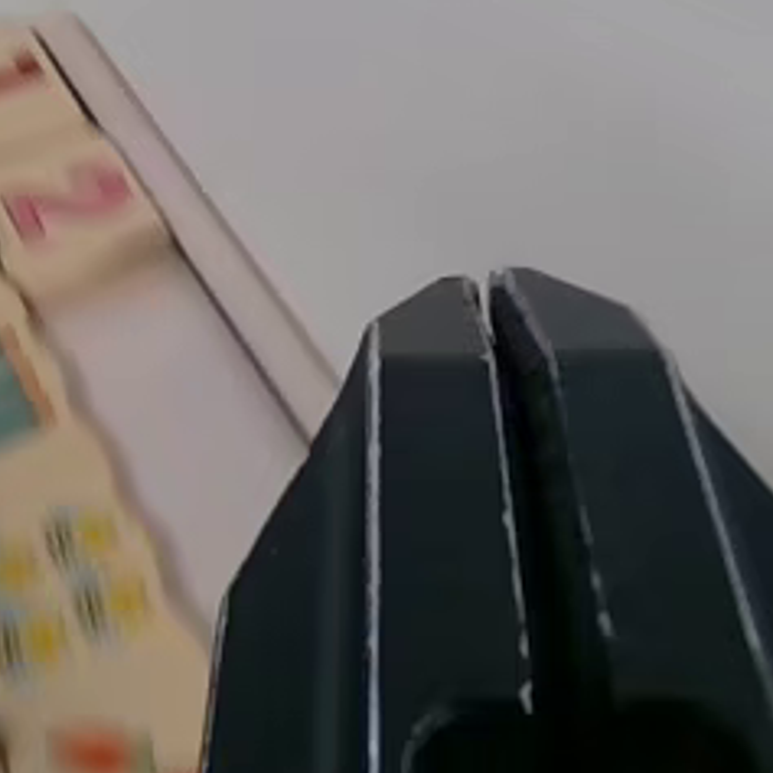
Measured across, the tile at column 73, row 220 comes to 1.1 inches.
